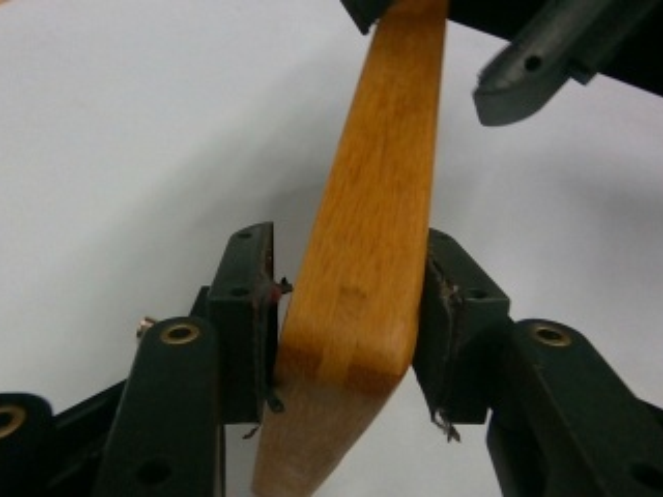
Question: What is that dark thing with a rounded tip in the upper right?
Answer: A dark, finger-like part with a small hole

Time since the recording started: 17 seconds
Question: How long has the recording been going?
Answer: 17 seconds

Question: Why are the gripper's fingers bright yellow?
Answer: They're actually dark, nearly black.

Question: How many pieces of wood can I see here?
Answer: There is one piece of wood.

Question: Please tell me the depth of the point at [123, 322] as seen from the camera. [mm]
Answer: about 185 mm

